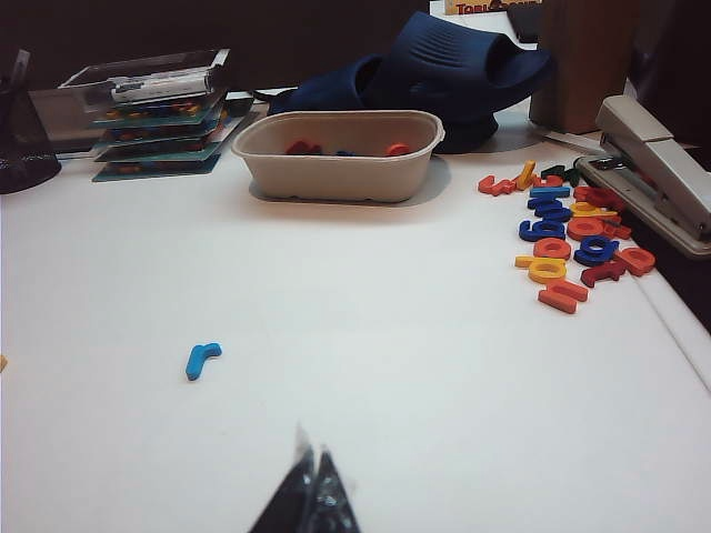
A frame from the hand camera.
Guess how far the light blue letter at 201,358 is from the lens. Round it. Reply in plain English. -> Maybe 30 cm.
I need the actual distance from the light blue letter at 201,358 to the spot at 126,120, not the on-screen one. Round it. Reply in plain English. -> The distance is about 38 cm.
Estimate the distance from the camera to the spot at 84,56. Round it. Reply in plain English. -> Around 66 cm.
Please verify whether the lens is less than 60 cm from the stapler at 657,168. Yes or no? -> yes
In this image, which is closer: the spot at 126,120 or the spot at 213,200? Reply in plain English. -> The spot at 213,200 is in front.
